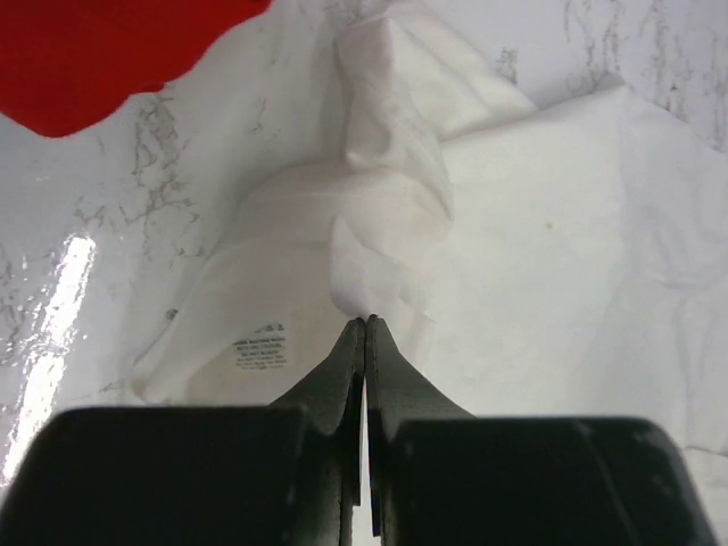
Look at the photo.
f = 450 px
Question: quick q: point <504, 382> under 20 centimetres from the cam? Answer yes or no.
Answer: No.

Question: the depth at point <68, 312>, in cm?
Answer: Looks like 19 centimetres.

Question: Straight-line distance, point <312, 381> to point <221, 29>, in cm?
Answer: 10 centimetres

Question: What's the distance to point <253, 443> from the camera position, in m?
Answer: Looks like 0.03 metres.

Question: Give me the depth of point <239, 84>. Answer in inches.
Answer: I'd estimate 8 inches.

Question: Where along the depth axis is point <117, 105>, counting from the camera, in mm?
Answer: 112 millimetres.

